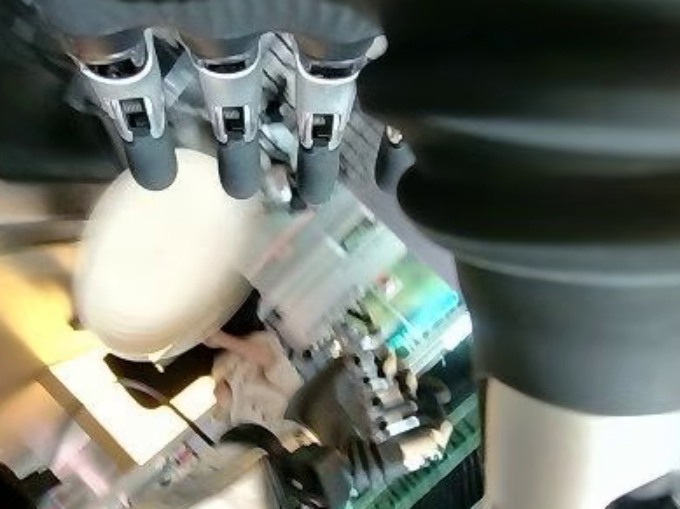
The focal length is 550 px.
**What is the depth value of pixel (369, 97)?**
3 in

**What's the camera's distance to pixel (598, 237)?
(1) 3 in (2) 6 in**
1

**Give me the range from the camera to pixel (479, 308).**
4 in

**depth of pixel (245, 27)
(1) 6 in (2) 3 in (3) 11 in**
2

